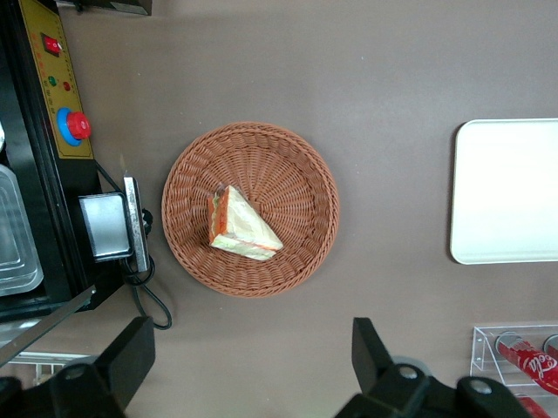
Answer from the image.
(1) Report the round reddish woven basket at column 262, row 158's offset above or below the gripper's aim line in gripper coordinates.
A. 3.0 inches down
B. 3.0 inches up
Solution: B.
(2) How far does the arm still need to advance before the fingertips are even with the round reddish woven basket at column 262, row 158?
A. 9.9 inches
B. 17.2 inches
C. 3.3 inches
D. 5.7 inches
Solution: B.
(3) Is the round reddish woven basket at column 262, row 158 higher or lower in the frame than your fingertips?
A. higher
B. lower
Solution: A.
